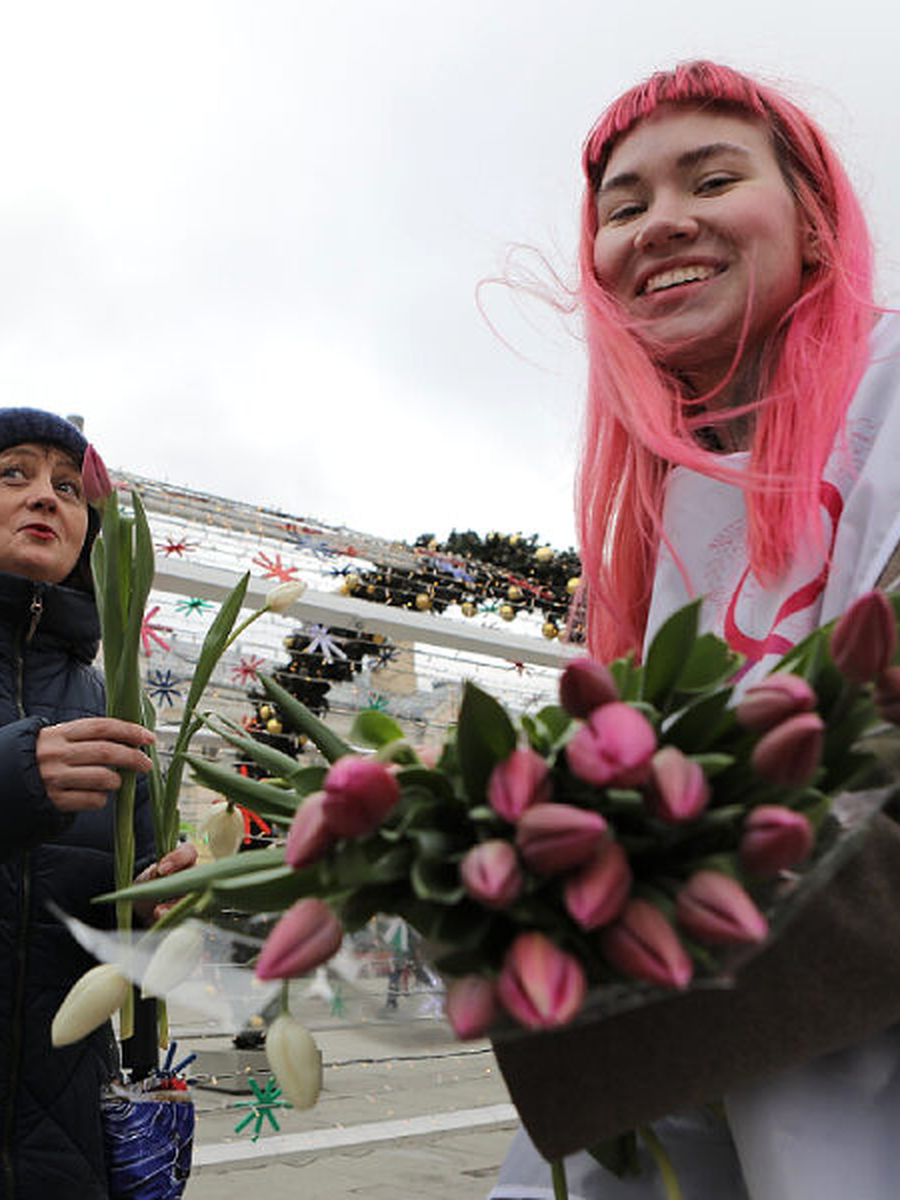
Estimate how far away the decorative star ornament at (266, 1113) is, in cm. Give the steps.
Edges: (273, 1077), (253, 1142)
Actual span ~ 14.5 cm
Span in the image = sqrt((273 - 253)**2 + (1142 - 1077)**2) = 68 px
Focal length ~ 1220 px
Distance = focal length * actual span / span in the image = 1220 * 14.5 / 68 = 260.1 cm
